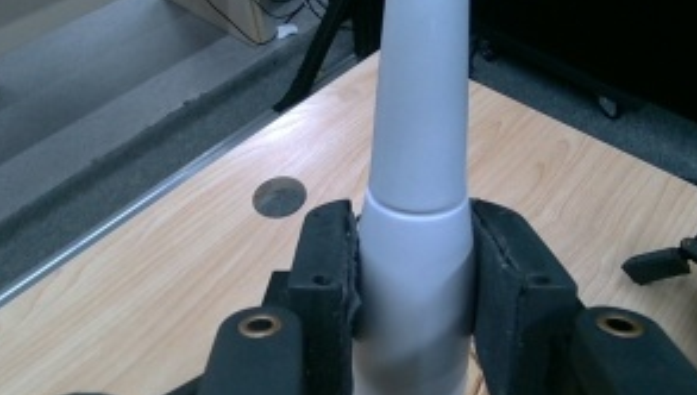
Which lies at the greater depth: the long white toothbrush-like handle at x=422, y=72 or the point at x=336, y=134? the point at x=336, y=134
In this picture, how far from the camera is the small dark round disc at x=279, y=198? 47.6 centimeters
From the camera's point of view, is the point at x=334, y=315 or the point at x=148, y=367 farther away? the point at x=148, y=367
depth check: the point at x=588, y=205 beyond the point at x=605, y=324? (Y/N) Y
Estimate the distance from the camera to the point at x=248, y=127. 148.4 centimeters
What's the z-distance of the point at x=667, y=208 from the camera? 43.3 centimeters
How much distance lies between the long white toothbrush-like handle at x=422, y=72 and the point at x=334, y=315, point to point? 3.9 centimeters
